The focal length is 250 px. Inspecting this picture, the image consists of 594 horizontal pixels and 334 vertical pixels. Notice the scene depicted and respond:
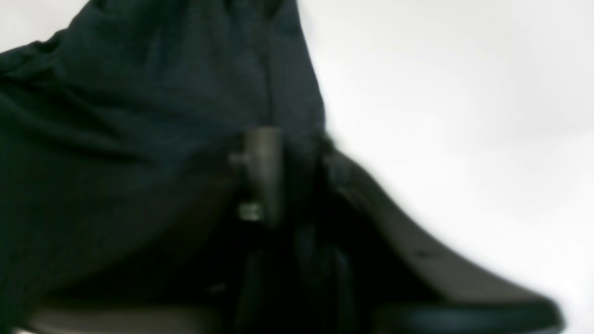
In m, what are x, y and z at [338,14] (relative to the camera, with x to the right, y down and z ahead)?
(0.022, -0.083, 0.137)

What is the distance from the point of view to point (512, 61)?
124 millimetres

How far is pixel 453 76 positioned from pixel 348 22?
6.0 cm

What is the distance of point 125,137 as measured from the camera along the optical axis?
0.133 m

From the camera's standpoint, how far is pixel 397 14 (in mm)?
134

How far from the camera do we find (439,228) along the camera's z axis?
108mm

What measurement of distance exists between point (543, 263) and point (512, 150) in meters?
0.048

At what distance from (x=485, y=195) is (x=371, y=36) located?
94 mm

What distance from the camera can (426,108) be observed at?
0.396 ft

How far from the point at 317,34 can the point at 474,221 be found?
0.116 m

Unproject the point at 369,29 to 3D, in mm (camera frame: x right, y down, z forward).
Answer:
(38, -72, 133)

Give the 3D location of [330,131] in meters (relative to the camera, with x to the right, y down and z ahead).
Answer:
(0.015, -0.016, 0.118)

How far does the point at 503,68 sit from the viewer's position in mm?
123

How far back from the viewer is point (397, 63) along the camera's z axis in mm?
127

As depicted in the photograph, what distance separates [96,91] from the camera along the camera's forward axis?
0.138 m

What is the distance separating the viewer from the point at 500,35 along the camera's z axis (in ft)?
0.418

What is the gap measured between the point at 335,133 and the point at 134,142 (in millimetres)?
104

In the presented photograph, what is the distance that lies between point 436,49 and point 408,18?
0.076 ft
